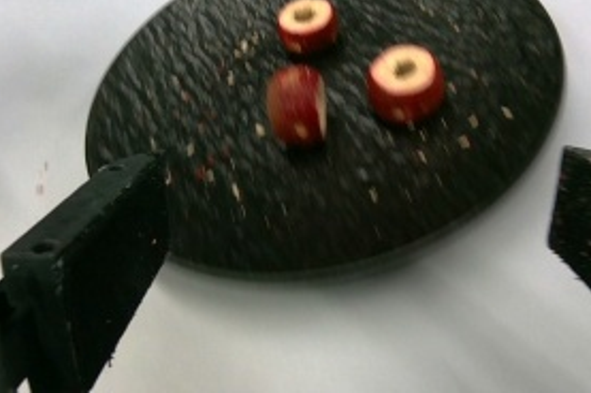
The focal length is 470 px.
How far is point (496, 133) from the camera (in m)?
0.171
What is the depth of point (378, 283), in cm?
16.2
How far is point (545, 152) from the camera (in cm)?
18.3
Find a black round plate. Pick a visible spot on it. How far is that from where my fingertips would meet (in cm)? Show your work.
Where the fingertips would meet: pixel (364, 163), depth ~ 11.2 cm
Black round plate: pixel (280, 210), depth ~ 17.1 cm
Ahead = object depth - fingertip depth = 17.1 - 11.2 = 5.9 cm
Right of the fingertips ~ -2.6 cm
Down from the fingertips ~ 2.1 cm
Distance = sqrt(ahead**2 + right**2 + down**2) = sqrt(5.9**2 + (-2.6)**2 + 2.1**2) = 6.8 cm
